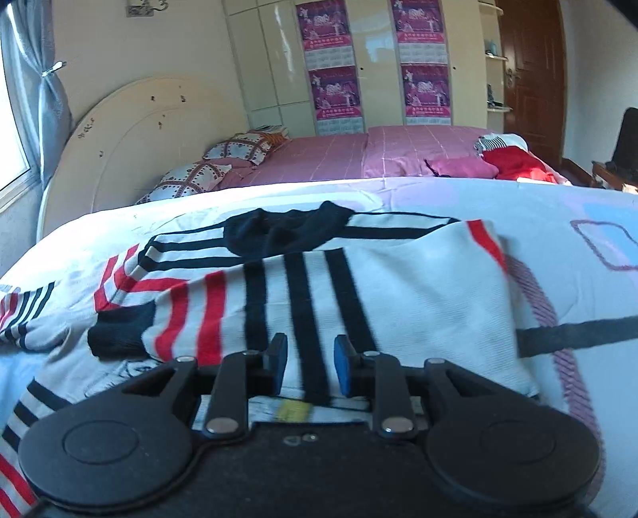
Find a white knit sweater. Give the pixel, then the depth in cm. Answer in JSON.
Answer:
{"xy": [419, 295], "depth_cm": 23.0}

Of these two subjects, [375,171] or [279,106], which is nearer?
[375,171]

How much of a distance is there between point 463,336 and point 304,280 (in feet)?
0.481

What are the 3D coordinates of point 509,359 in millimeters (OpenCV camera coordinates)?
(130, 57, 158)

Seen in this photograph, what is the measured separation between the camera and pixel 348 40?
182.4 cm

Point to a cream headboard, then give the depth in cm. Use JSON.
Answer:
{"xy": [140, 132], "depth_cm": 117.5}

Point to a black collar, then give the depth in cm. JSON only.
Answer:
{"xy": [283, 231], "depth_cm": 34.0}

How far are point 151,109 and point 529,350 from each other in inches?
67.51

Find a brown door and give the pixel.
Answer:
(534, 68)

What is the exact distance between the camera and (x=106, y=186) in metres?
1.033

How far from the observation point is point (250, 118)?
2.387 m

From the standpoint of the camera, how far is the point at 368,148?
56.61 inches

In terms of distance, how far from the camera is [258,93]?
7.316ft

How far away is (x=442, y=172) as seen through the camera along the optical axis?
0.995 m

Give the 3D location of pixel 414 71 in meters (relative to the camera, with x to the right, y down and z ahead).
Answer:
(0.828, -1.628, 1.897)

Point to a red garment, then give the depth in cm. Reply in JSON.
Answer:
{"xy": [514, 163], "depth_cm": 97.7}

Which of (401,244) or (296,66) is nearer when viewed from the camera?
(401,244)

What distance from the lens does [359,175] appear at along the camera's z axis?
3.994 feet

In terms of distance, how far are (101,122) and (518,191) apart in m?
1.461

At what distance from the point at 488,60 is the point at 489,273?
301.6cm

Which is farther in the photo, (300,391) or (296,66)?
(296,66)

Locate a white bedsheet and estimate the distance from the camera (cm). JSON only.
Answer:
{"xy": [558, 207], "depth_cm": 30.1}

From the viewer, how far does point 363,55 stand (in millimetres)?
1889
